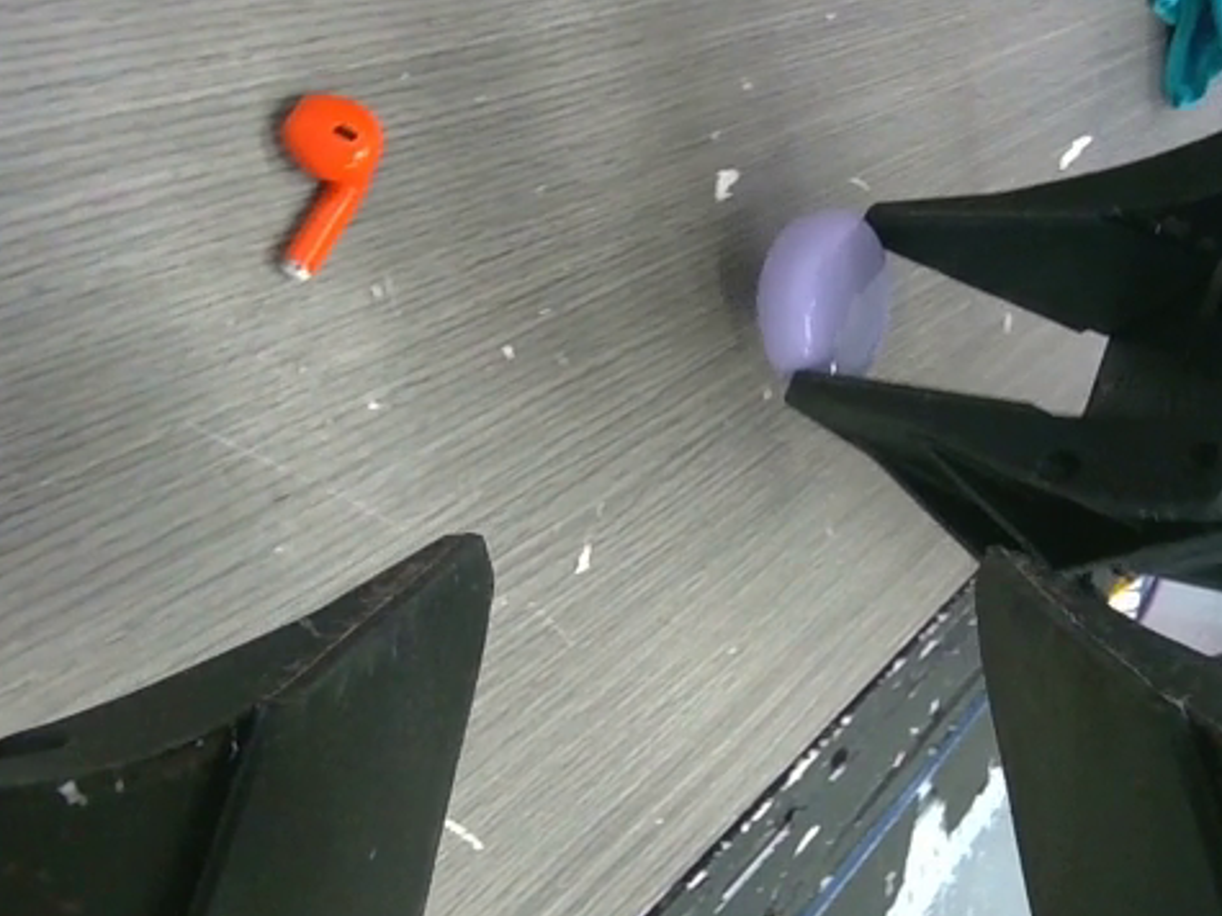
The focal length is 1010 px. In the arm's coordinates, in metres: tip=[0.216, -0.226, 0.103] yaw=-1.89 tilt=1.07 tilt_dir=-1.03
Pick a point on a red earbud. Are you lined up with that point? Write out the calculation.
Red earbud: at (328, 132)
Going straight down, the gripper lands at: (392, 480)
Gap right in the picture ≈ -0.017 m
Gap up in the picture ≈ 0.066 m
Picture right, in the arm's axes = (cos(yaw), sin(yaw)) = (cos(-1.89), sin(-1.89)) = (-0.314, -0.949)
Picture up, in the arm's axes = (-sin(yaw), cos(yaw)) = (0.949, -0.314)
Move = gap right * picture right + gap up * picture up = -0.017 * (-0.314, -0.949) + 0.066 * (0.949, -0.314) = (0.068, -0.005) m
Goal = tip + move = (0.216, -0.226) + (0.068, -0.005) = (0.284, -0.231) m
Length of the move = sqrt(0.068^2 + (-0.005)^2) = 0.068 m
Lined up (within 0.02 m)? 0.068 >= 0.02, so no
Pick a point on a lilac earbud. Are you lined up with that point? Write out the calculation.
Lilac earbud: at (827, 279)
Going straight down, the gripper lands at: (392, 480)
Gap right in the picture ≈ 0.102 m
Gap up in the picture ≈ 0.042 m
Picture right, in the arm's axes = (cos(yaw), sin(yaw)) = (cos(-1.89), sin(-1.89)) = (-0.314, -0.949)
Picture up, in the arm's axes = (-sin(yaw), cos(yaw)) = (0.949, -0.314)
Move = gap right * picture right + gap up * picture up = 0.102 * (-0.314, -0.949) + 0.042 * (0.949, -0.314) = (0.008, -0.110) m
Goal = tip + move = (0.216, -0.226) + (0.008, -0.110) = (0.224, -0.336) m
Length of the move = sqrt(0.008^2 + (-0.110)^2) = 0.110 m
Lined up (within 0.02 m)? 0.110 >= 0.02, so no
